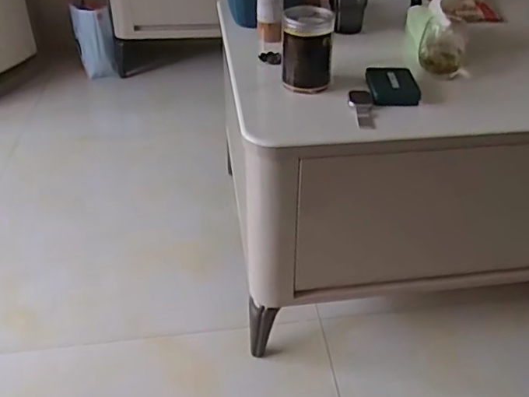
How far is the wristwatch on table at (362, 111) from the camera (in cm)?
86.1
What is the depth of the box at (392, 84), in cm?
91.8
